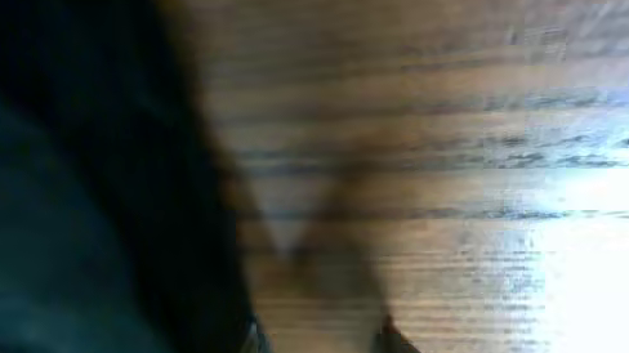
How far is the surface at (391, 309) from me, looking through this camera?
9.1 cm
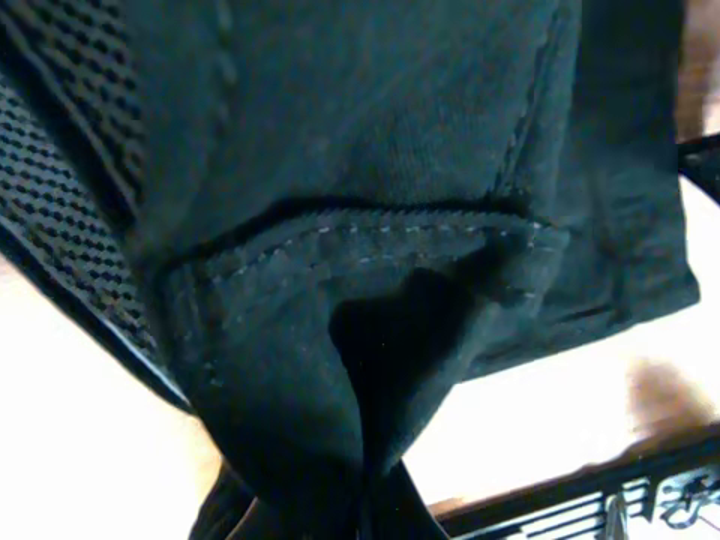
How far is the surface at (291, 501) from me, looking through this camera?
6.2 cm
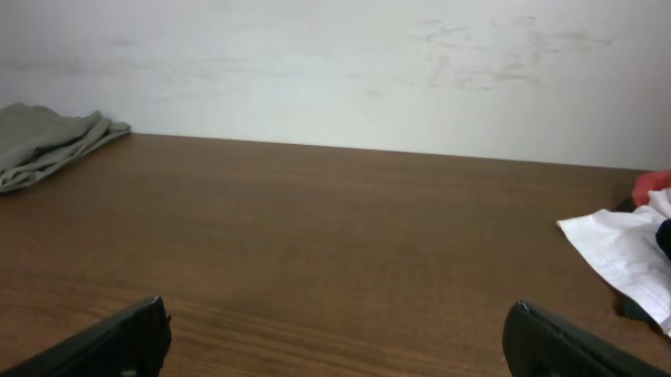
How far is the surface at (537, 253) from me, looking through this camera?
38.9 cm
